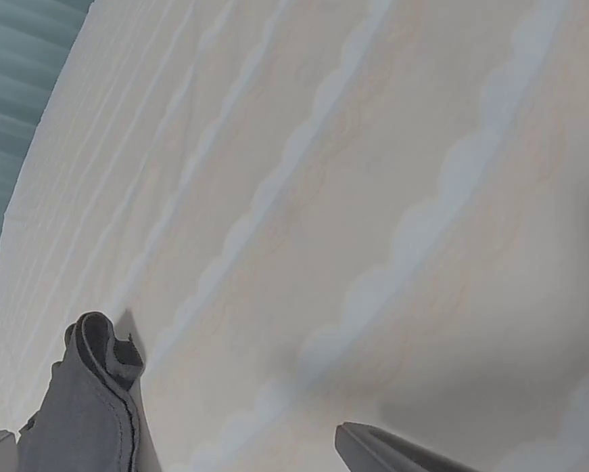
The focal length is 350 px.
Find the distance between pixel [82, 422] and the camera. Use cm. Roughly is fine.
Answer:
20 centimeters
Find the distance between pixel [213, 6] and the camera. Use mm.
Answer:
264 millimeters
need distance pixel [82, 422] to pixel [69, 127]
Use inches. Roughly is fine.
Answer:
22 inches
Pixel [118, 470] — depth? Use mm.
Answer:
167 millimeters
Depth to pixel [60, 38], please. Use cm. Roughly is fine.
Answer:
112 centimeters
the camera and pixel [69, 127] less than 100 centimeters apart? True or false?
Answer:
true
